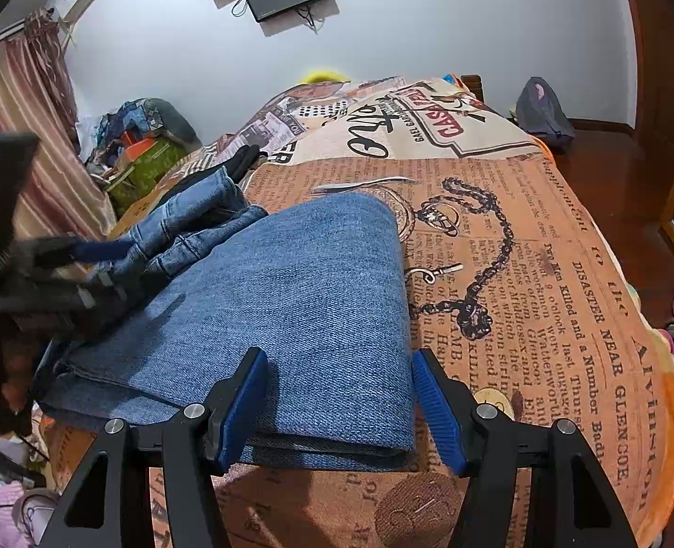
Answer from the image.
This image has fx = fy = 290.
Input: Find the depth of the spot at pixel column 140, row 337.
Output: Depth: 149 millimeters.
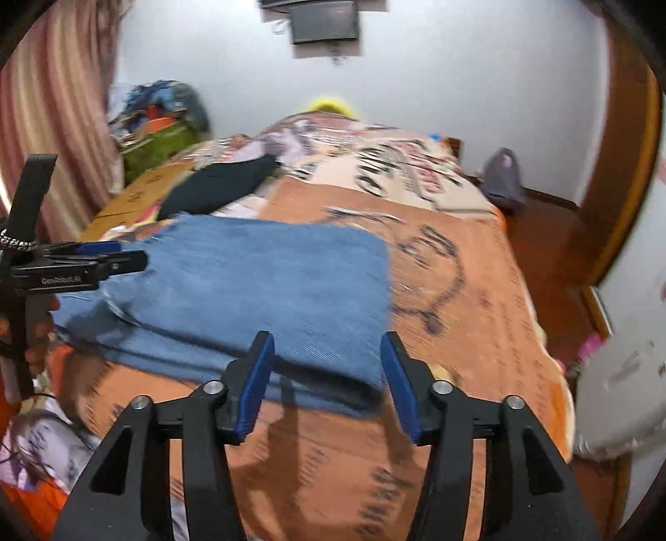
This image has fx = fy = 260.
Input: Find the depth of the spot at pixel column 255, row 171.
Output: Depth: 480 millimeters.
